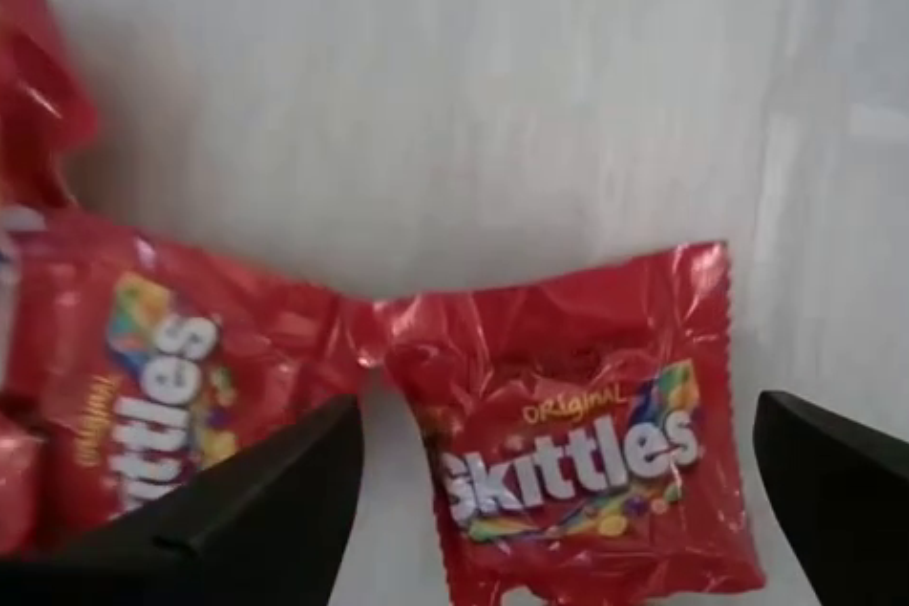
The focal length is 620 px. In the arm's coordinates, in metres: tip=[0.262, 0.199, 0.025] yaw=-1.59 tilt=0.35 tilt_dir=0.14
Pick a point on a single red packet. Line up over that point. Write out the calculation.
Single red packet: pixel (568, 440)
Going straight down, the gripper lands at: (566, 425)
Error right in the picture ≈ 0.000 m
Error up in the picture ≈ -0.003 m
Picture right, in the arm's axes = (cos(yaw), sin(yaw)) = (cos(-1.59), sin(-1.59)) = (-0.019, -1.000)
Picture up, in the arm's axes = (-sin(yaw), cos(yaw)) = (1.000, -0.019)
Move = error right × picture right + error up × picture up = 0.000 × (-0.019, -1.000) + (-0.003) × (1.000, -0.019) = (-0.003, 0.000) m
Target = tip + move = (0.262, 0.199) + (-0.003, 0.000) = (0.259, 0.199) m
Distance to move = √((-0.003)² + 0.000²) = 0.003 m
Lined up before the move (within 0.02 m)? 0.003 < 0.02, so yes
